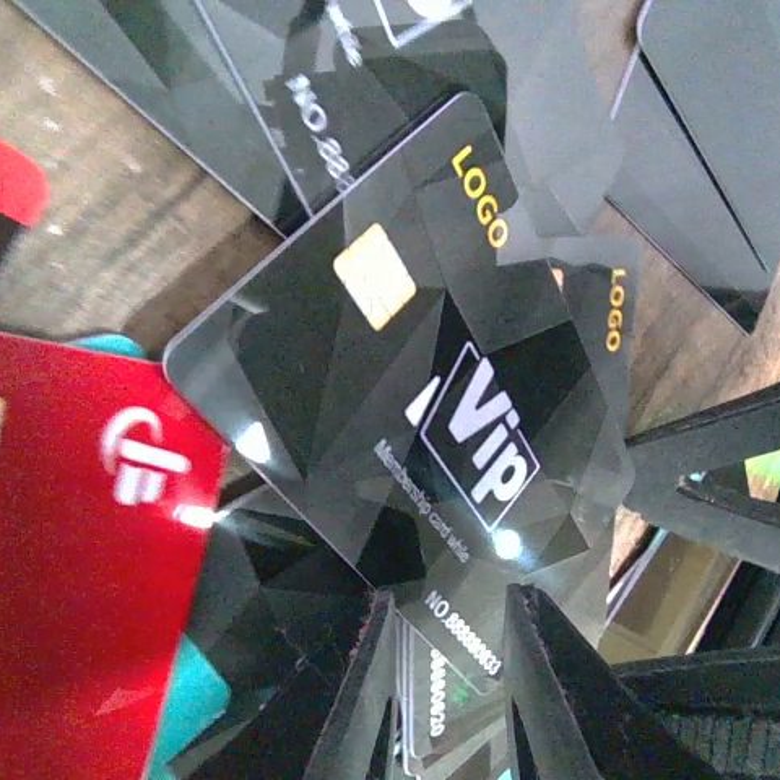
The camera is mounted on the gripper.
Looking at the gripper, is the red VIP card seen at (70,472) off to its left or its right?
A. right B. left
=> B. left
